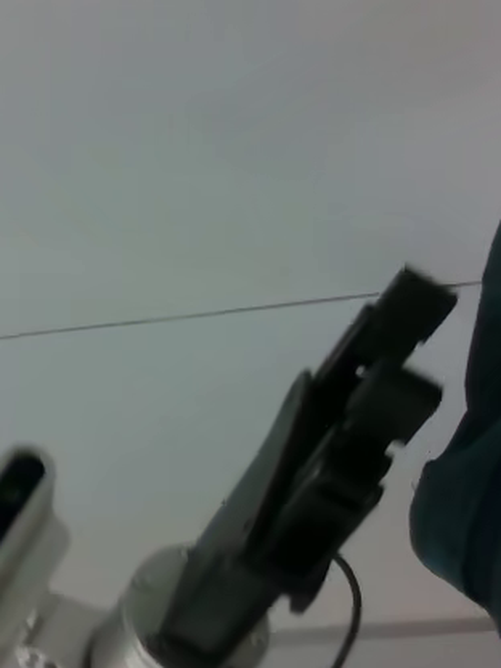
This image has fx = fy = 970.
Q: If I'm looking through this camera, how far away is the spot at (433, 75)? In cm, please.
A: ~57.1 cm
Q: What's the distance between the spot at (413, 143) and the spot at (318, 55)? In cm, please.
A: ~9.4 cm
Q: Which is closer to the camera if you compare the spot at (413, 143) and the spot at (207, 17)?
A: the spot at (207, 17)
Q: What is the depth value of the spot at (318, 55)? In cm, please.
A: ~55.1 cm
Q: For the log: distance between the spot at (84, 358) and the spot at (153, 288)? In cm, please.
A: ~10.1 cm
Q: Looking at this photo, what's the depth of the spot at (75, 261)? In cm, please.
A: ~66.6 cm
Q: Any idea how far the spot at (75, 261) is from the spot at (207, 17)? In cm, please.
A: ~20.9 cm
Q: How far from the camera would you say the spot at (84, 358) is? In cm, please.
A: ~75.7 cm
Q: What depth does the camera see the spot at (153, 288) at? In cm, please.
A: ~69.6 cm
